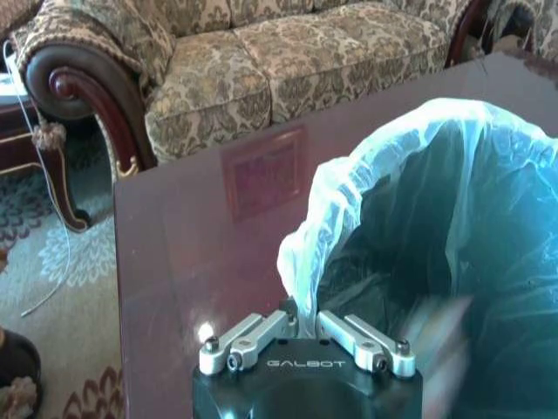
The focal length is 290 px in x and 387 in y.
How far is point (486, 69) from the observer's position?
114.5 cm

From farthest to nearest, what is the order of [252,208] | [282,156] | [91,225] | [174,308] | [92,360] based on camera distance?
[91,225] → [92,360] → [282,156] → [252,208] → [174,308]

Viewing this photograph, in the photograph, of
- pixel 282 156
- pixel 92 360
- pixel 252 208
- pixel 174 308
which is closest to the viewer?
pixel 174 308

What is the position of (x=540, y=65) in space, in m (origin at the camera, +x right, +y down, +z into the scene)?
(1.049, -0.445, 1.153)

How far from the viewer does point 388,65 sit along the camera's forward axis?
1.43 meters

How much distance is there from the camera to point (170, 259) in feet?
1.99

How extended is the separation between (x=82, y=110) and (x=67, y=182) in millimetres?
328

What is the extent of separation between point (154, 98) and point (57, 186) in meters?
0.51

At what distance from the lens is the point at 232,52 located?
1358 mm

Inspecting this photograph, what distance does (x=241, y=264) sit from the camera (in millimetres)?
594

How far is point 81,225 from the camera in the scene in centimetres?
132.2

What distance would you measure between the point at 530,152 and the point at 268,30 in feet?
4.88

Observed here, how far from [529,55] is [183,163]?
1.46 m

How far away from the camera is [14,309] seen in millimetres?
1134

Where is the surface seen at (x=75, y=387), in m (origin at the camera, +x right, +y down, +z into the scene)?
(-0.705, 0.449, 0.956)

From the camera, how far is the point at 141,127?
113.5 cm

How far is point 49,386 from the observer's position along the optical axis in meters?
0.96

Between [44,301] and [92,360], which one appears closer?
[92,360]

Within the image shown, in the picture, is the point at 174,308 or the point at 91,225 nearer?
the point at 174,308

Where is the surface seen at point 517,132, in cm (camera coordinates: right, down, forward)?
(18.1, -4.6, 21.8)

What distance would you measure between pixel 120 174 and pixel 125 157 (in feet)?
0.19

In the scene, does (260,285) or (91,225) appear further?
(91,225)

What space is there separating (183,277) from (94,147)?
1462mm
